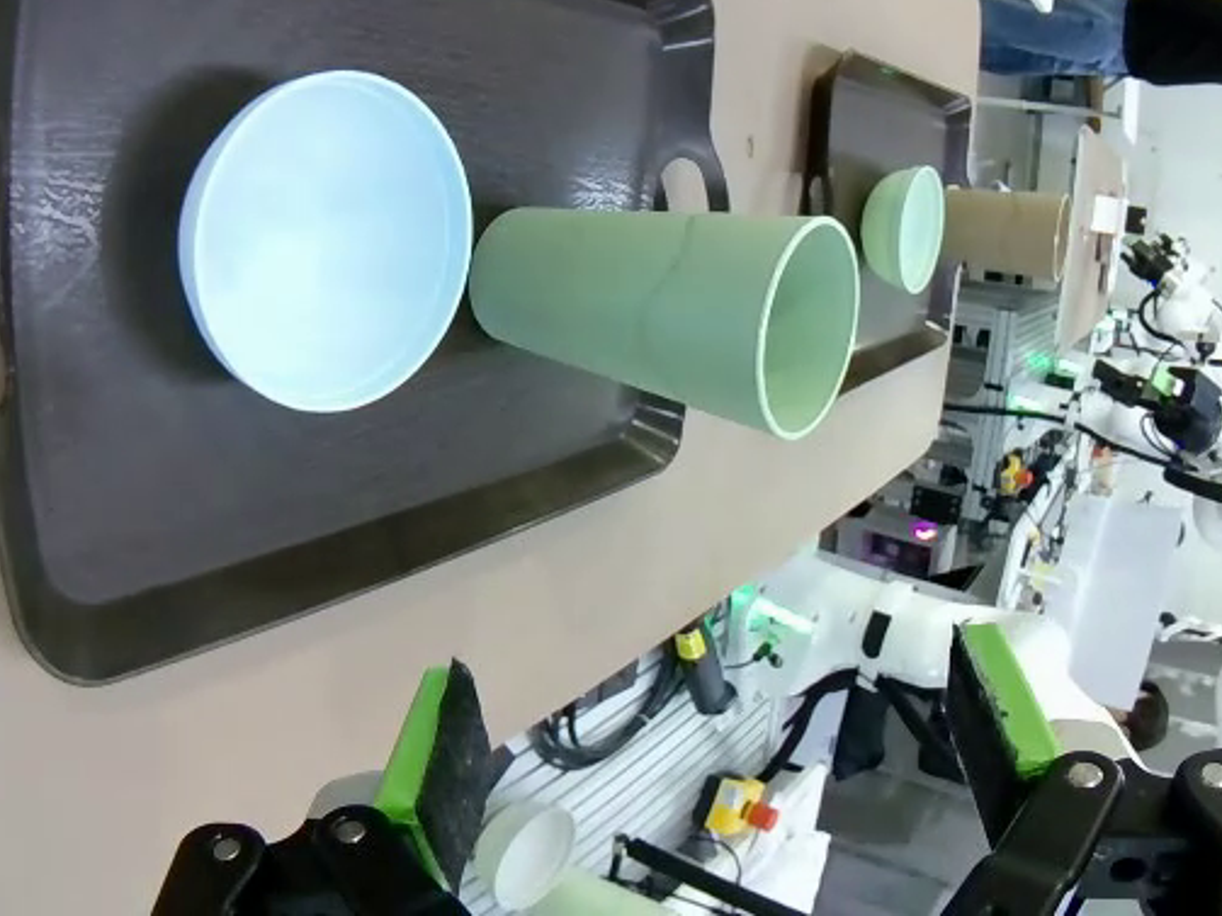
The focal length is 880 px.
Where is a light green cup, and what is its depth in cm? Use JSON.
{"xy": [666, 314], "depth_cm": 33.1}
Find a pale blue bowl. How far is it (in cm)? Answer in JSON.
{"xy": [326, 270], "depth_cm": 31.4}
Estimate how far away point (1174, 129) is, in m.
3.28
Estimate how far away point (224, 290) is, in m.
0.28
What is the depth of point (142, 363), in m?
0.28
